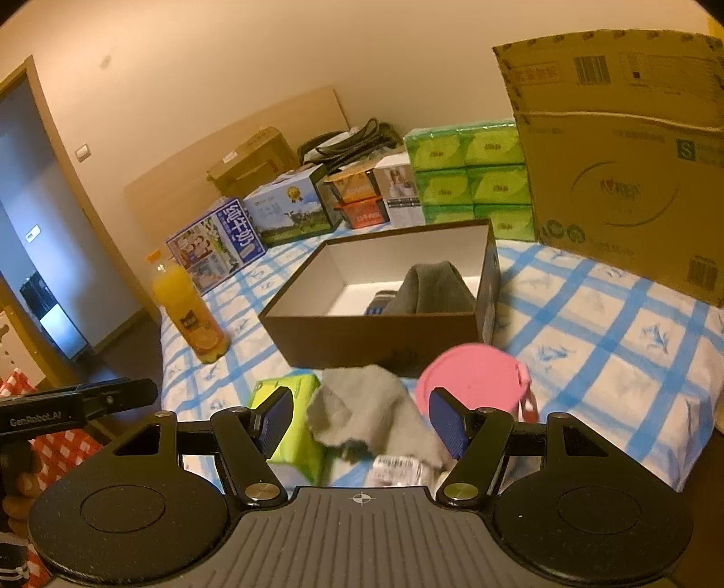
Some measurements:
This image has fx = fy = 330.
[request] If I'm looking through this camera, how far away is the pink-lidded container @ x=471, y=376 in centimeters?
[reply] 27.9 cm
[request] If I'm looking through this camera, how far away is the orange juice bottle @ x=190, y=312 in centimeters?
[reply] 65.0 cm
[request] If I'm looking through this camera, how far away is the grey cloth @ x=371, y=410 in centimeters?
[reply] 40.2 cm
[request] If I'm looking through this camera, how far away is the green tissue pack @ x=304, y=433 in centimeters?
[reply] 37.4 cm
[request] If I'm looking through this camera, how far away is point x=133, y=251 in centimeters?
[reply] 158.3 cm
